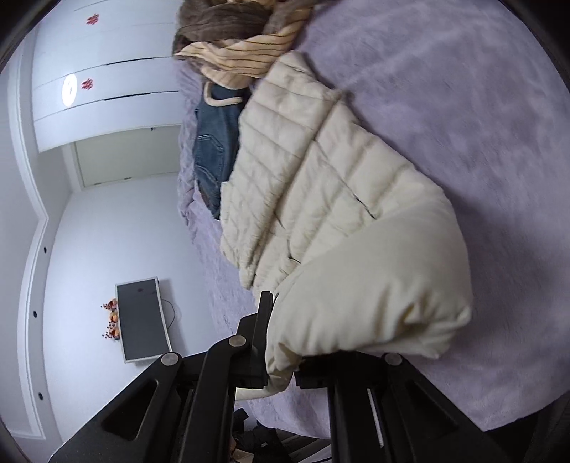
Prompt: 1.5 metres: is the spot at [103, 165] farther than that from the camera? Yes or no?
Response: Yes

